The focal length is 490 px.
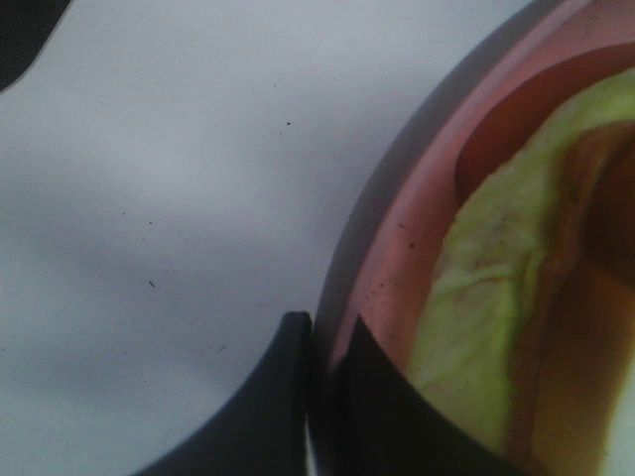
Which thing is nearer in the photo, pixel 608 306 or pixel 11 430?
pixel 608 306

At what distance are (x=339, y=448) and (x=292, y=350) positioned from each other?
19 mm

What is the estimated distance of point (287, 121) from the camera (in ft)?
0.783

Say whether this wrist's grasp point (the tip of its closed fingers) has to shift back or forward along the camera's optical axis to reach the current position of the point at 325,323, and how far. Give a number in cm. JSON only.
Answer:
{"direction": "back", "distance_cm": 2.0}

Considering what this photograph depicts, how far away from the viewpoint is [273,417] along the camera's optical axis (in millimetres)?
73

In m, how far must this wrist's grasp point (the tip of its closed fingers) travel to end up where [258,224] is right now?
0.137

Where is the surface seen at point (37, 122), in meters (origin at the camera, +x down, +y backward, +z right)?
(-0.039, -0.202, -0.113)

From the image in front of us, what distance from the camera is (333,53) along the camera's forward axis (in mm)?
236

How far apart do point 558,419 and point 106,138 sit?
193mm

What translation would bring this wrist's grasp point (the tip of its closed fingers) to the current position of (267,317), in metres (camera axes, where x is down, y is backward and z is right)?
(0.023, -0.150, -0.028)

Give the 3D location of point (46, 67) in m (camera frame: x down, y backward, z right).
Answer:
(-0.060, -0.198, -0.107)

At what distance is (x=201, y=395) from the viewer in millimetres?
271

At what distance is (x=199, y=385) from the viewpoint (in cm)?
26.8

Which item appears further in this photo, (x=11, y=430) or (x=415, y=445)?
(x=11, y=430)

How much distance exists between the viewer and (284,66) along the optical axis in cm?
23.0

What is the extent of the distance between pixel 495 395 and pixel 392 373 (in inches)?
1.49

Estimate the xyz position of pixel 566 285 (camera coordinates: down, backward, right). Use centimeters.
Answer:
(1.4, -10.1, 5.0)

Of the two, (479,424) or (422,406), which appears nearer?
(422,406)

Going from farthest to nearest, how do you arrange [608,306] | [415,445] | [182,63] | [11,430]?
[11,430]
[182,63]
[608,306]
[415,445]

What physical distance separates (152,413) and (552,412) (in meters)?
0.217

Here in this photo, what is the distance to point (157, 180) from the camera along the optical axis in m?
0.226

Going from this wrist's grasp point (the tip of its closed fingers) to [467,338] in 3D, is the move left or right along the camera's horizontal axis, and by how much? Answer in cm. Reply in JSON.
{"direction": "right", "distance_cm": 3.3}

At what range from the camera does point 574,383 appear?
0.101 m

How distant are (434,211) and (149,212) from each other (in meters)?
0.158

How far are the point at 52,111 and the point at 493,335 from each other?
18.8cm

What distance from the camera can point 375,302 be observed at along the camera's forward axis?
0.377ft

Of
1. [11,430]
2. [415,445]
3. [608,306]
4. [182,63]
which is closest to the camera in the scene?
[415,445]
